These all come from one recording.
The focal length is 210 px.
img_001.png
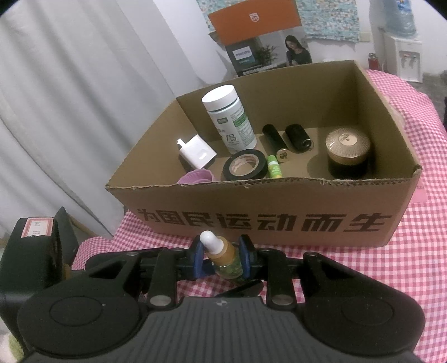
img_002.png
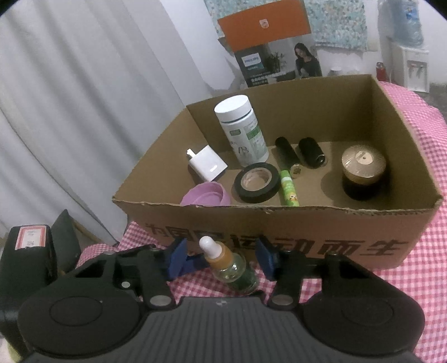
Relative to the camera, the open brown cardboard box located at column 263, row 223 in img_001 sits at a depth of 18 cm.
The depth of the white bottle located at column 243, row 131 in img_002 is 27 cm.
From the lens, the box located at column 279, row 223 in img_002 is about 14 cm away.
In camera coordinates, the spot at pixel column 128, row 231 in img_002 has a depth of 35 cm.
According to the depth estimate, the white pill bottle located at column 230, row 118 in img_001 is 28 cm from the camera.
